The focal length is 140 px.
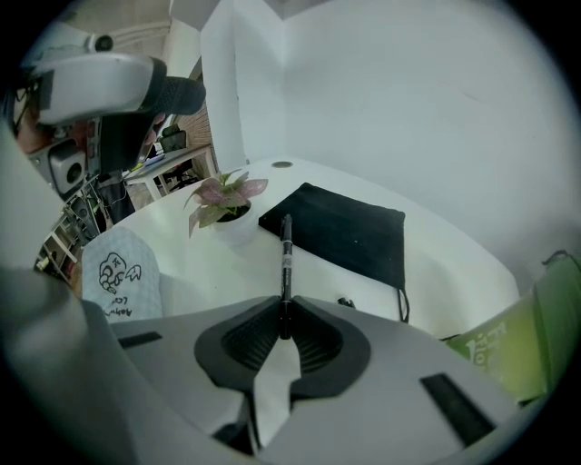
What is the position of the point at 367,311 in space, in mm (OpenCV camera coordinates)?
(73, 78, 107)

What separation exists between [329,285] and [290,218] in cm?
8.5

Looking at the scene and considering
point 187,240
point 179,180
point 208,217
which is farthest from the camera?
point 179,180

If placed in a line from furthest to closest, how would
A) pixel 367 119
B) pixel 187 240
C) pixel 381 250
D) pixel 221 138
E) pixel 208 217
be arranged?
pixel 221 138
pixel 367 119
pixel 187 240
pixel 381 250
pixel 208 217

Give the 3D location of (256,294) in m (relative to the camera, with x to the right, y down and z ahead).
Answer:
(-0.032, 0.063, 0.123)

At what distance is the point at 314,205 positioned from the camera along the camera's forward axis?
217 millimetres

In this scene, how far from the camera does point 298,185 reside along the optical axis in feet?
0.950

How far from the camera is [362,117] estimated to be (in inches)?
11.08

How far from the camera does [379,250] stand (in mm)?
149

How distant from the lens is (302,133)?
436 mm

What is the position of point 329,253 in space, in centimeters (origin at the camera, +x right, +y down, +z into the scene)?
(4.7, 2.8, 15.3)

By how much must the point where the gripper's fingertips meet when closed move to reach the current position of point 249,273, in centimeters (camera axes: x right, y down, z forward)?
(-3.6, -0.5, 3.3)

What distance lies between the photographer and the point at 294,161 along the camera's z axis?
0.430 m

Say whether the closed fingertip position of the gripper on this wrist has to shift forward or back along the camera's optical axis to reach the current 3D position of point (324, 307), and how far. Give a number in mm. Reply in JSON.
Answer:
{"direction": "back", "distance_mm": 23}

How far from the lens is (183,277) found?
0.132 m

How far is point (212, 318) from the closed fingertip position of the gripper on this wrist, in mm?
57

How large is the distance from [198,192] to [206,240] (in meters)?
0.084

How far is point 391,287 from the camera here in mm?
121

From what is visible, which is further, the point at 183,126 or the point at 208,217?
the point at 183,126

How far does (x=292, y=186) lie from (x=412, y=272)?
0.257 metres

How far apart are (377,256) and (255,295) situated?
0.462 feet

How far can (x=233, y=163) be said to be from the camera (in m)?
0.565

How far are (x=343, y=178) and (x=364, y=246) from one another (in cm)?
23.1

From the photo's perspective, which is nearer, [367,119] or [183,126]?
[367,119]

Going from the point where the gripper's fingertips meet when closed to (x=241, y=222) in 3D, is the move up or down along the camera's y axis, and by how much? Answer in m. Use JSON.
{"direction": "up", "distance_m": 0.060}

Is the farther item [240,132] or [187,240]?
[240,132]

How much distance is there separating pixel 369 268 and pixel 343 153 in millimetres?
377
